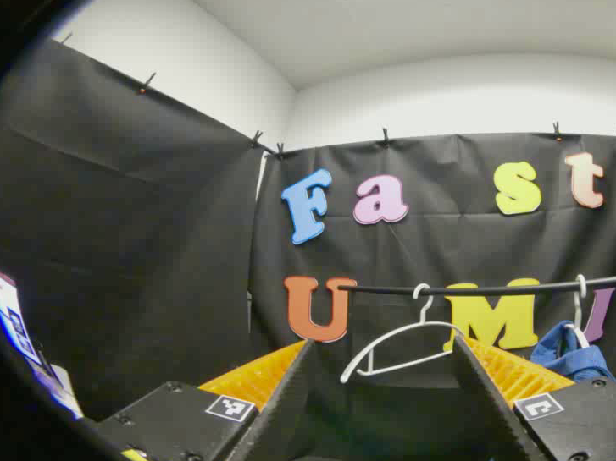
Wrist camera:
Operator: Of pixel (328, 122) and pixel (233, 346), which is a longer way from the camera?
Robot: pixel (328, 122)
Operator: Let me know the depth of pixel (307, 115). Give it in m.
Robot: 1.879 m
Operator: pixel (463, 152) vs pixel (156, 255), which is further away
Robot: pixel (463, 152)
Operator: ok so pixel (347, 149) and pixel (401, 230), which one is further away from the camera in this shot
Robot: pixel (347, 149)
Operator: What is the Euclidean distance between pixel (463, 152) and pixel (401, 230) (m)?
Robot: 0.427 m
Operator: Next, the distance between pixel (156, 255) and pixel (328, 122). Give it in m.
Robot: 1.494 m
